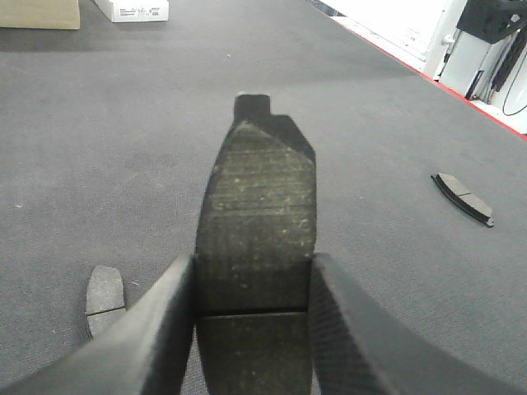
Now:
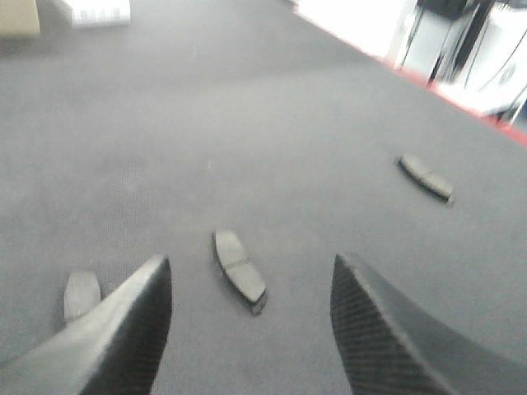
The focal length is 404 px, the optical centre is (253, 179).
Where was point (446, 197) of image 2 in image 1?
[485, 220]
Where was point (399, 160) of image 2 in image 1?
[435, 176]
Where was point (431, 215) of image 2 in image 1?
[468, 236]
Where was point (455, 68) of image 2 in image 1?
[492, 89]
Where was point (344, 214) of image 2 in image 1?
[376, 228]
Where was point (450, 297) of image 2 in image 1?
[487, 325]
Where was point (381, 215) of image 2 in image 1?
[415, 232]
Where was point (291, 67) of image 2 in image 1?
[326, 75]
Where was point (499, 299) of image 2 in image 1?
out of view
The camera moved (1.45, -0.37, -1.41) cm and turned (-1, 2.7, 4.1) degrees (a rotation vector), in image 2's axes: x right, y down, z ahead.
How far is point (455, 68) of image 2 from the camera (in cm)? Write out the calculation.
In image 1: (492, 89)
Lens distortion: small
With the camera's turn undone = (492, 89) rotated by (1, -2.7, -4.1) degrees = (461, 68)
Shift in x = 461 − 455 = 6 px, too small to triangulate
Depth ≈ 165.0 cm
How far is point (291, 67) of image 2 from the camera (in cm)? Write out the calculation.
In image 1: (326, 75)
Lens distortion: small
With the camera's turn undone = (326, 75) rotated by (1, -2.7, -4.1) degrees = (299, 64)
Shift in x = 299 − 291 = 8 px, too small to triangulate
Depth ≈ 93.7 cm
